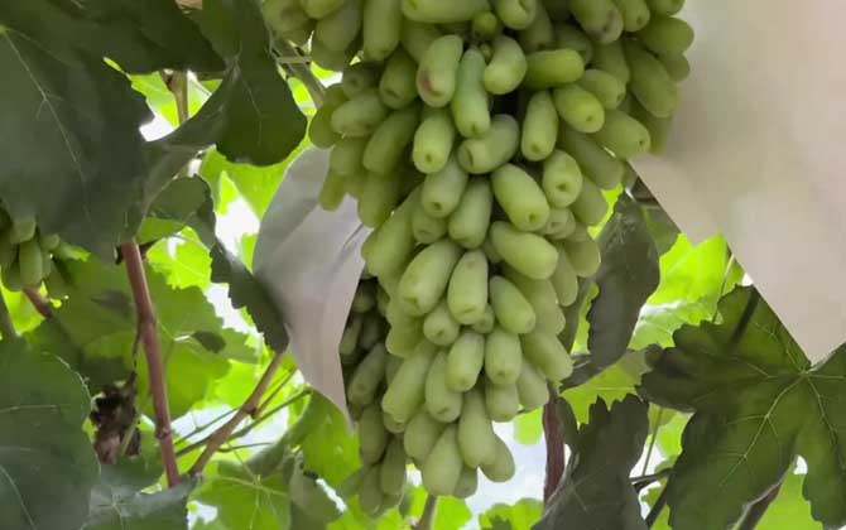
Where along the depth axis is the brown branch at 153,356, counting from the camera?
About 1043 millimetres.
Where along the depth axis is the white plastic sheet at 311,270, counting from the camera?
About 939 millimetres.
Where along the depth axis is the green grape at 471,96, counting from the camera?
About 737 millimetres.
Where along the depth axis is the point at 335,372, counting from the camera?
About 876 millimetres.
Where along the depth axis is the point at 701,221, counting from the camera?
About 805 millimetres.
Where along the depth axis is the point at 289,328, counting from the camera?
About 950 millimetres.
